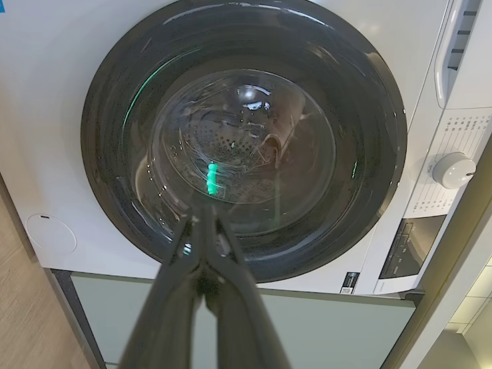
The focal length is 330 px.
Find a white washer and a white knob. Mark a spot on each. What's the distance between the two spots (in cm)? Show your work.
White washer: pixel (40, 4), depth ~ 43.7 cm
White knob: pixel (454, 170), depth ~ 46.8 cm
Offset in the image plane ~ 63.1 cm
Depth offset = 46.8 - 43.7 = 3.1 cm
Distance = sqrt(offset in the image plane**2 + depth offset**2) = sqrt(63.1**2 + 3.1**2) = 63.2 cm
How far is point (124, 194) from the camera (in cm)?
55.2
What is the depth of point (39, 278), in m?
0.792
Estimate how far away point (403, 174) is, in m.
0.494
